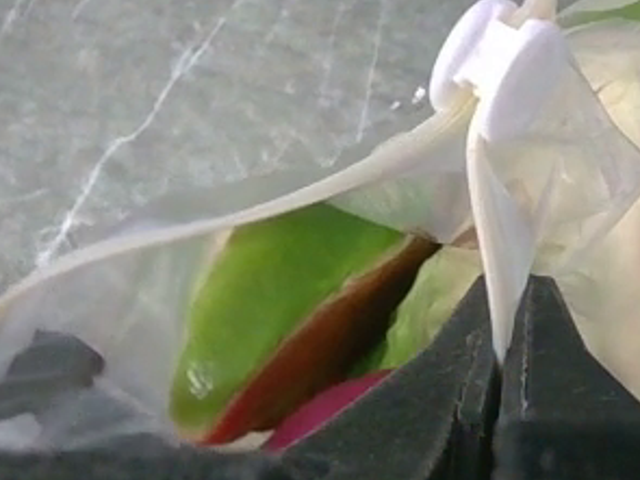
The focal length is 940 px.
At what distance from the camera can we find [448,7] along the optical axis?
1.236 ft

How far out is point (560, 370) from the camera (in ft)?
0.317

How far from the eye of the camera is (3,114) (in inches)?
21.90

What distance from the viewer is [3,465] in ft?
0.124

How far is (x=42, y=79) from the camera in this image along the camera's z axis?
0.532 m

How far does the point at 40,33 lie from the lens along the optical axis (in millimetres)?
528

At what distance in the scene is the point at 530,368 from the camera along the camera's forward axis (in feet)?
0.321

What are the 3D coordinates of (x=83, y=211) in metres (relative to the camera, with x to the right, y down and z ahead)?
(-0.117, -0.016, 0.529)

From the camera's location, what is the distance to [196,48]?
1.521ft

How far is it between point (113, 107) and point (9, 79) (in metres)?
0.078

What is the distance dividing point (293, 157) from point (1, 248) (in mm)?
214

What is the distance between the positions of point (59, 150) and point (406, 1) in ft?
0.743

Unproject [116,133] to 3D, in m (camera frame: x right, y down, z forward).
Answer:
(-0.097, -0.054, 0.506)

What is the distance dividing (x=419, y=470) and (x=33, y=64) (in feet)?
1.642

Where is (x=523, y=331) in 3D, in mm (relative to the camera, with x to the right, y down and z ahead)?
(24, 11, 111)

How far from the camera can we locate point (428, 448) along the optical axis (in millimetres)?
79

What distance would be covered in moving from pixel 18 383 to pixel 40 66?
1.240 ft
